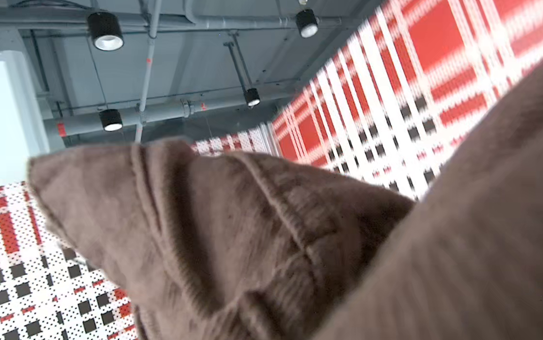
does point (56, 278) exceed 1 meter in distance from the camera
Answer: No.
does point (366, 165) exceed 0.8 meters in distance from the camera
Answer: No.
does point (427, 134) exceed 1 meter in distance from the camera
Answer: No.
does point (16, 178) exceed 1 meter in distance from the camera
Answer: No.
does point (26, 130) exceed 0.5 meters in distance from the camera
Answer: Yes.
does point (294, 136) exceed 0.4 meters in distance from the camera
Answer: Yes.
